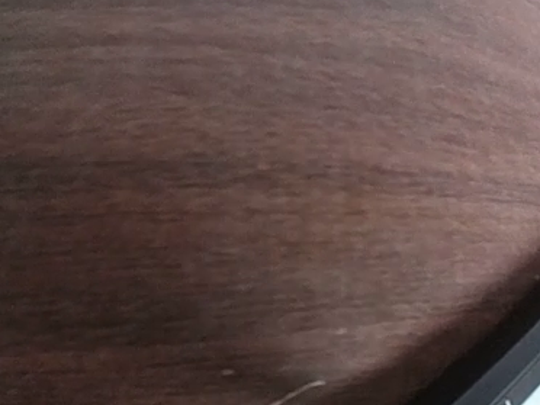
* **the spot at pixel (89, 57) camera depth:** 10 cm
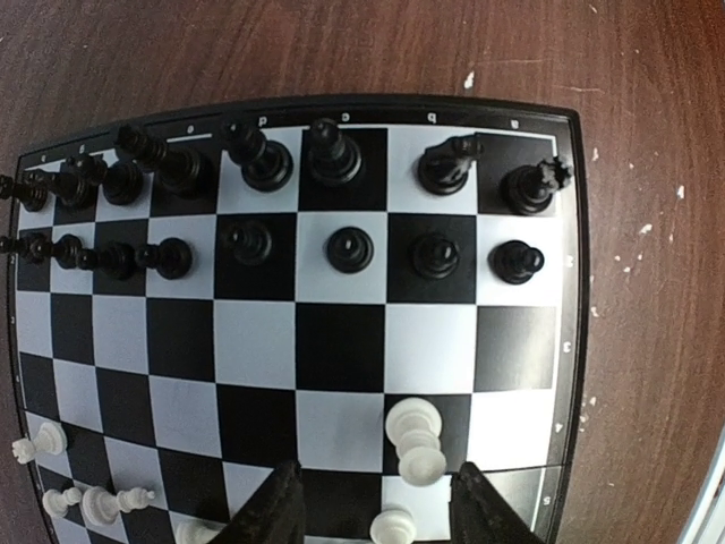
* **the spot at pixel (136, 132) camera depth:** 9 cm
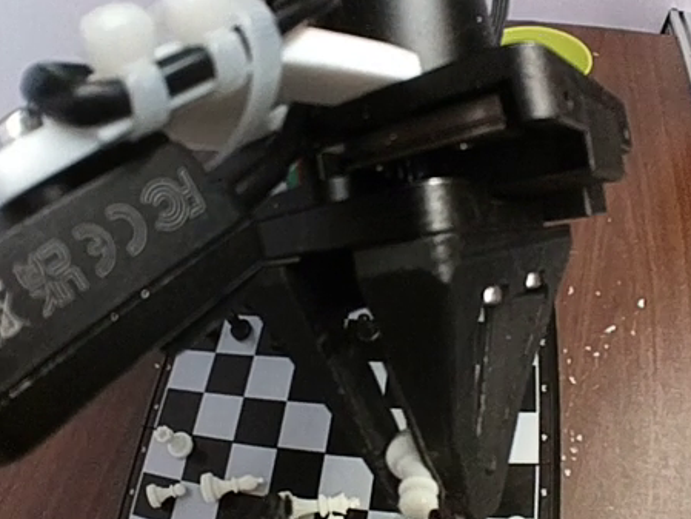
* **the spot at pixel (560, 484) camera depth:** 27 cm
